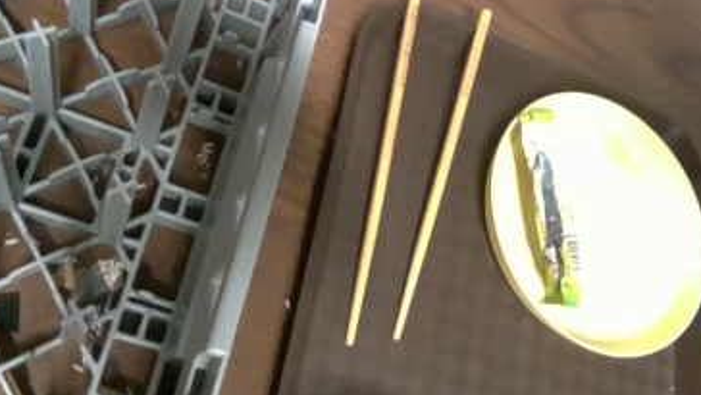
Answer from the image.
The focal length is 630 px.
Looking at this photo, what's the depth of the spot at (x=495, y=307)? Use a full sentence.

The camera depth at the spot at (x=495, y=307) is 408 millimetres.

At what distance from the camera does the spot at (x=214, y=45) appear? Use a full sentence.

The distance from the camera to the spot at (x=214, y=45) is 368 millimetres.

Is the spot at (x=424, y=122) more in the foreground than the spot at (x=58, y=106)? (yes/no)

No.

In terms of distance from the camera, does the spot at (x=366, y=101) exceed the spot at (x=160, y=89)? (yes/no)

Yes.

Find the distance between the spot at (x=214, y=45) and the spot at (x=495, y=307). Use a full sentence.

The Euclidean distance from the spot at (x=214, y=45) to the spot at (x=495, y=307) measures 239 millimetres.

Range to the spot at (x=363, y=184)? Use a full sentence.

The spot at (x=363, y=184) sits 393 millimetres from the camera.

